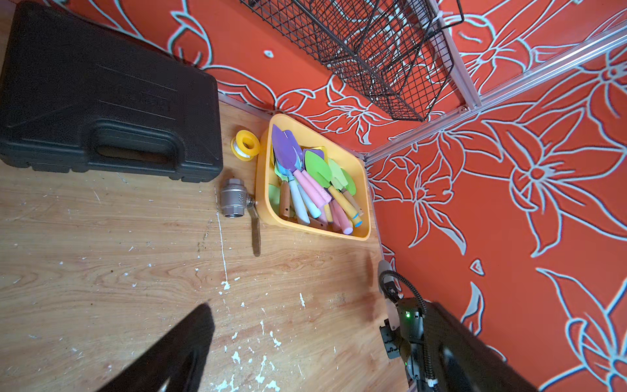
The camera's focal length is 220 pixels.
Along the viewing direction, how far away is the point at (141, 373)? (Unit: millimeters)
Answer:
63mm
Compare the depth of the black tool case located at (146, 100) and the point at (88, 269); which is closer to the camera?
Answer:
The point at (88, 269)
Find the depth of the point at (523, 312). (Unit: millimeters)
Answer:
564mm
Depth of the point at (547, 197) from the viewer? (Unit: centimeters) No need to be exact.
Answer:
56cm
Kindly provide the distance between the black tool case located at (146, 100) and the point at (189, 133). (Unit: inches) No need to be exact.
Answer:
3in
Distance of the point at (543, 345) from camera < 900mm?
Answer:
Yes
